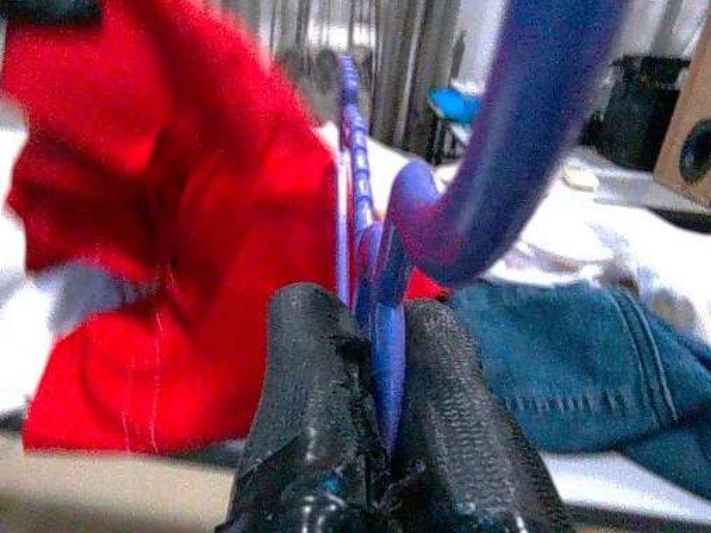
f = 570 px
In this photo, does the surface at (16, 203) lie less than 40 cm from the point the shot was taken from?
Yes
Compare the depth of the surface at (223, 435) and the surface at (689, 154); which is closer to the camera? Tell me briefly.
The surface at (223, 435), I think.
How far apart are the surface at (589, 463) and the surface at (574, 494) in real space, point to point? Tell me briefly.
Just about 3 cm.
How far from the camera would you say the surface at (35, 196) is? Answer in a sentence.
It's about 29 cm away.
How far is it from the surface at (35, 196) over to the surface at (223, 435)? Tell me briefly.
16 cm
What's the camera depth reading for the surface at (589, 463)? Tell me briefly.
Looks like 32 cm.
